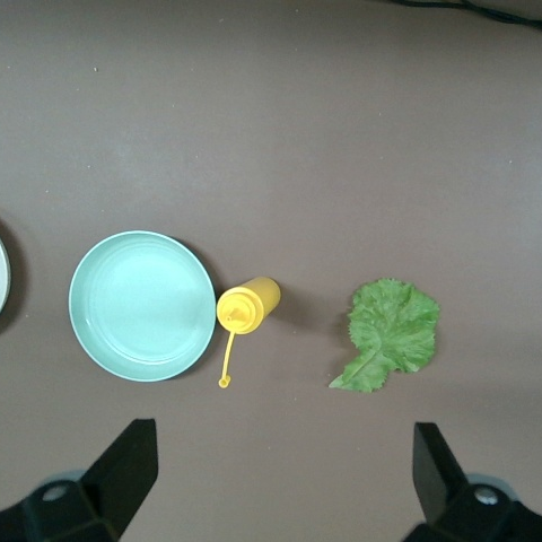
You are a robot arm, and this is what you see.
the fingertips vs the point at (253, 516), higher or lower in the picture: higher
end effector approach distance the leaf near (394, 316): 38.9 cm
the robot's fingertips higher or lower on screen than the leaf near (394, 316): lower
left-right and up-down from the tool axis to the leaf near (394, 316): 11.2 cm right and 4.1 cm down
